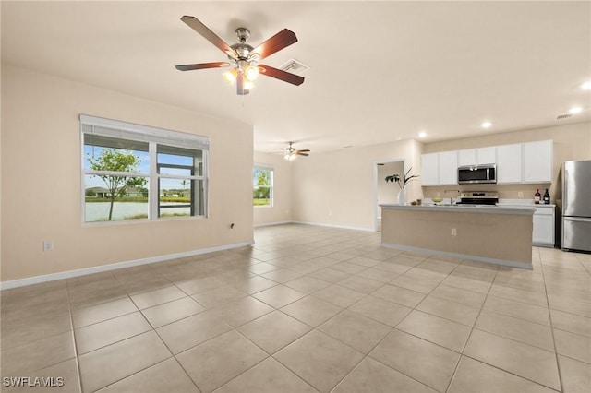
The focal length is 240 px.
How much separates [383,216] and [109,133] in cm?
513

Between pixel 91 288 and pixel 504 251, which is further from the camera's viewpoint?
pixel 504 251

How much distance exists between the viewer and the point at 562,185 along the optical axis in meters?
4.67

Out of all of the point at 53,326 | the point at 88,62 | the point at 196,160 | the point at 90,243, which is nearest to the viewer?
the point at 53,326

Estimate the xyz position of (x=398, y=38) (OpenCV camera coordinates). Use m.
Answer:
(1.01, -1.55, 2.32)

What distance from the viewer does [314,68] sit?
9.46 ft

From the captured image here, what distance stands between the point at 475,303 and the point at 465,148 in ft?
16.7

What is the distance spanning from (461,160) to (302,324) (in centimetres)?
598

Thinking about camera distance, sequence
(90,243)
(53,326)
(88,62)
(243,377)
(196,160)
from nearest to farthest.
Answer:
(243,377) → (53,326) → (88,62) → (90,243) → (196,160)

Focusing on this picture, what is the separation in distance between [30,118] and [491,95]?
6.33m

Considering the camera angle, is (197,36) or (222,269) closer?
(197,36)

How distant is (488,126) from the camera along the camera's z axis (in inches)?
203

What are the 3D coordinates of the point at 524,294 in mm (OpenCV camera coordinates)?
(2512, 1081, 2598)

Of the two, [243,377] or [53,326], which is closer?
[243,377]

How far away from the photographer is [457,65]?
280 centimetres

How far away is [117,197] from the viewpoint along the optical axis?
12.0 ft

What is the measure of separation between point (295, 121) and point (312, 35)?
2.68 metres

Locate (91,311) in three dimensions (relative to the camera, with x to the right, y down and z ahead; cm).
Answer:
(-195, 110, 226)

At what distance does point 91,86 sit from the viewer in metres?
3.35

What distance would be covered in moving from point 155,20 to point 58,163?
2.43 m

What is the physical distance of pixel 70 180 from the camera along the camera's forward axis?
3215 mm

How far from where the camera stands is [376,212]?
7.07 metres

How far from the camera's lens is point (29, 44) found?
7.93 ft
